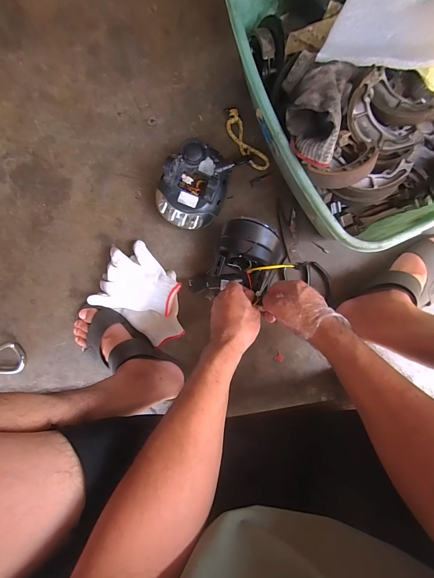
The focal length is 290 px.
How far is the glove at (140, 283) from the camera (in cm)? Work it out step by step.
Edges: (103, 276), (180, 287)
Actual size ~ 14.8 cm
Size in pixels = sqrt((180 - 103)**2 + (287 - 276)**2) = 78 px
Depth = focal length * actual size / size in pixels = 290 * 14.8 / 78 = 55.0 cm
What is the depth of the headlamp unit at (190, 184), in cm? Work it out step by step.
Edges: (206, 143), (179, 228)
Actual size ~ 15.5 cm
Size in pixels = sqrt((206 - 179)**2 + (228 - 143)**2) = 89 px
Depth = focal length * actual size / size in pixels = 290 * 15.5 / 89 = 50.5 cm
